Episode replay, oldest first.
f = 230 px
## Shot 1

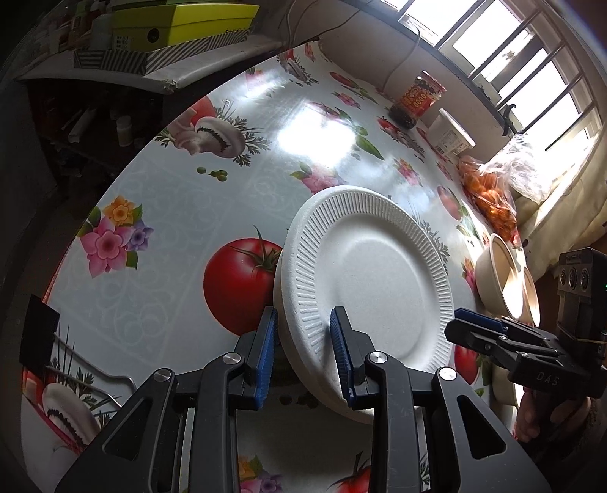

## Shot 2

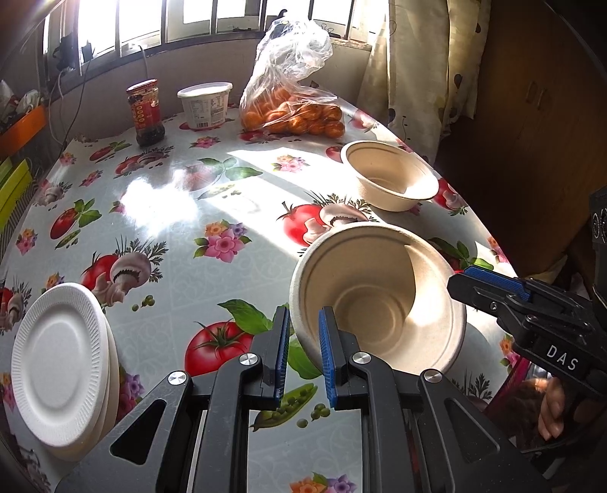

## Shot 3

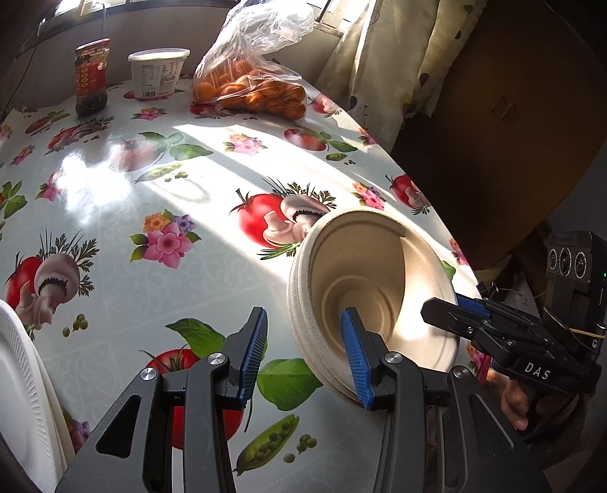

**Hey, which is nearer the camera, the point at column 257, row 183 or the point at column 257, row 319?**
point at column 257, row 319

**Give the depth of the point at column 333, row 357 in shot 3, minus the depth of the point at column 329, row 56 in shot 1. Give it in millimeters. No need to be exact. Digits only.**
-374

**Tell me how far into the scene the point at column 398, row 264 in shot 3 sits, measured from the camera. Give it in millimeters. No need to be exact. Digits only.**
175

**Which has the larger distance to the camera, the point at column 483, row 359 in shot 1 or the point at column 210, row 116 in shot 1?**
point at column 483, row 359 in shot 1

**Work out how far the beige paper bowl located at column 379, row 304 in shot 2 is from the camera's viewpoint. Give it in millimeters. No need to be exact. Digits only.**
184

